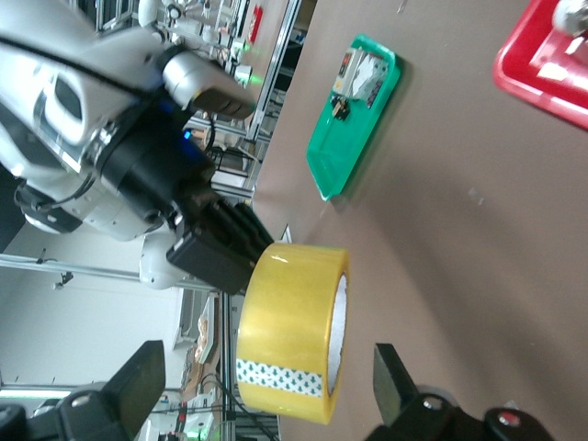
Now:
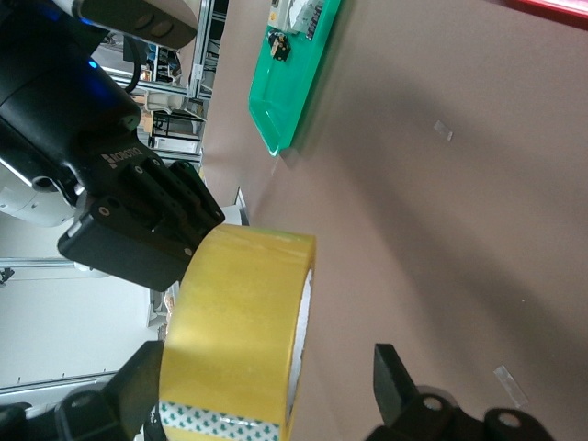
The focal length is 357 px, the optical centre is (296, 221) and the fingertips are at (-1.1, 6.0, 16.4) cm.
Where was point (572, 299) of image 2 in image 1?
[576, 346]
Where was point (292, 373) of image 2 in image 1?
[332, 354]
